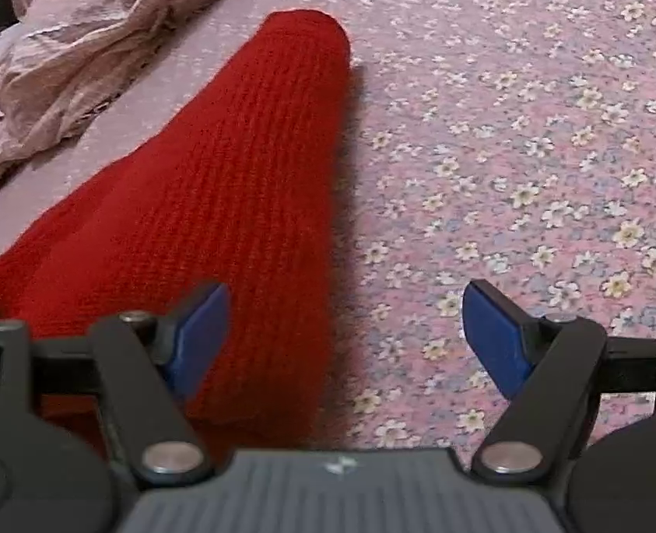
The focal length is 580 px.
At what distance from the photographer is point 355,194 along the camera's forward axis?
285 mm

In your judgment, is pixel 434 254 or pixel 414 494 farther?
pixel 434 254

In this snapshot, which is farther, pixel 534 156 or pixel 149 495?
pixel 534 156

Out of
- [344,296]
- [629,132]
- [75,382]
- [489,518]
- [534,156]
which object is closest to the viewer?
[489,518]

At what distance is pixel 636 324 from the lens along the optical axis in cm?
16.4

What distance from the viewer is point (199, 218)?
0.681 feet

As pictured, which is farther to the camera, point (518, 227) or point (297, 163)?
point (297, 163)

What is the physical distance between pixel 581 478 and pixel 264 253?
0.16 metres

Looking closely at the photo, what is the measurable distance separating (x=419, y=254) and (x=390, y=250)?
0.62 inches

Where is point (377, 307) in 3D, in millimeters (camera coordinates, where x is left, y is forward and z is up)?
(-21, 242, -17)

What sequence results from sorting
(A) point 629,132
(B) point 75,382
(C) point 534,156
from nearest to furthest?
(B) point 75,382, (A) point 629,132, (C) point 534,156

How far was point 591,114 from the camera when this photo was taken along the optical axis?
0.700 ft

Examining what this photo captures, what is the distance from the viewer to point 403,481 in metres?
0.06

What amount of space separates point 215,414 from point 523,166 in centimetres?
15.4

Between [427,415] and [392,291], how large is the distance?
59mm

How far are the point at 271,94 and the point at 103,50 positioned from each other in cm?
50.6

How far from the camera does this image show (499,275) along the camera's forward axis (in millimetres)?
210

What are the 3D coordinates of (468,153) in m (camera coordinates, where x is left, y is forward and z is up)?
(-0.063, 0.250, 0.049)

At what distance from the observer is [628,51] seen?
21.2cm

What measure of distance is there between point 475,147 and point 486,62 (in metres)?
0.06

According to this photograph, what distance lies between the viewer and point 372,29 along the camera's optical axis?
36.2cm

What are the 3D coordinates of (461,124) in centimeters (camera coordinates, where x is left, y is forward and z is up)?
(-6.3, 26.2, 6.6)

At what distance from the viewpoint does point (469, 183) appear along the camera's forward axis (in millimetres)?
241
